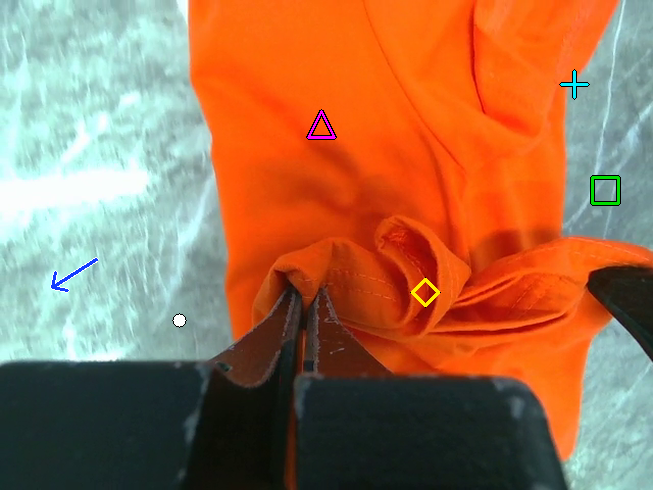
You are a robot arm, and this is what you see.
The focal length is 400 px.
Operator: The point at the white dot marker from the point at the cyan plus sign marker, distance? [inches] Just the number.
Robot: 10.3
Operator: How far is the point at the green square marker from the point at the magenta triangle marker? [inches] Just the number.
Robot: 7.9
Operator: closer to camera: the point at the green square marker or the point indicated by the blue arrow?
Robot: point indicated by the blue arrow
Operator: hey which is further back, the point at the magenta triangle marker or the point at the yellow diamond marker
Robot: point at the magenta triangle marker
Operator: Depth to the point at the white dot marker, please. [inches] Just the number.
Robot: 7.2
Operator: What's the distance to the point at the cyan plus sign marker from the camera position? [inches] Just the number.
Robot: 9.5
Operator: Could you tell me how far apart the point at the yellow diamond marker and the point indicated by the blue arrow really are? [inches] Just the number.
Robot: 6.0
